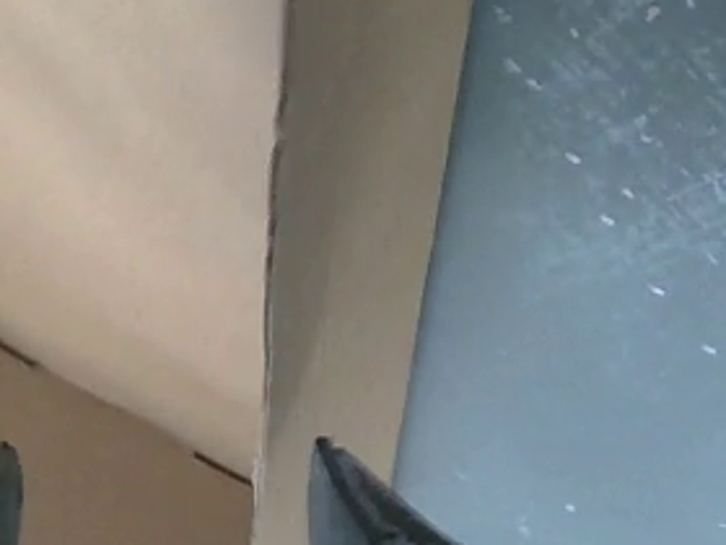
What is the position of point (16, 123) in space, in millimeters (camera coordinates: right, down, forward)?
(-85, -37, 242)

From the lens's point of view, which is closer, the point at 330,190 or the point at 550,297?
the point at 330,190

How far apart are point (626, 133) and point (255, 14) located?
6.8cm

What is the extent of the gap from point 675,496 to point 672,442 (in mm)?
15

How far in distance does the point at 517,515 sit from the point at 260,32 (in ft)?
0.412

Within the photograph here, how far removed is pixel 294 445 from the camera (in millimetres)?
171

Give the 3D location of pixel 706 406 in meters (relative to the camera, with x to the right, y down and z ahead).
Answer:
(0.061, 0.025, 0.196)

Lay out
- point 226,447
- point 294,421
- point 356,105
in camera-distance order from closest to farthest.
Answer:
point 356,105 → point 294,421 → point 226,447

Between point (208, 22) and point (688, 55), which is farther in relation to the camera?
point (208, 22)

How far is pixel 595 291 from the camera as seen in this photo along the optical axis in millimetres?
191

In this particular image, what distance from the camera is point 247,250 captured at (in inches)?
9.04

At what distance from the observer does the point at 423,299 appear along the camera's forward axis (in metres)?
0.212

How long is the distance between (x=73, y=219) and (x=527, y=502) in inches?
5.13

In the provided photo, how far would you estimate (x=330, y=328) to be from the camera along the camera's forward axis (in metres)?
0.166

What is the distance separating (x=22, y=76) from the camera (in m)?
0.230

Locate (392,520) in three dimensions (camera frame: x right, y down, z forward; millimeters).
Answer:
(3, 27, 113)

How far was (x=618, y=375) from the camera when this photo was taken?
0.201m

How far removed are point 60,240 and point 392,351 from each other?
0.350 feet

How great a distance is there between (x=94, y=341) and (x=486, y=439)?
0.120 metres

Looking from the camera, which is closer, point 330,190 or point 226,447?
point 330,190

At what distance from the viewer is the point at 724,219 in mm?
170

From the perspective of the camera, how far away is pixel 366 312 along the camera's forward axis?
0.180m

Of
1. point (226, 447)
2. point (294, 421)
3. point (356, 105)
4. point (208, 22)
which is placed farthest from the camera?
point (226, 447)
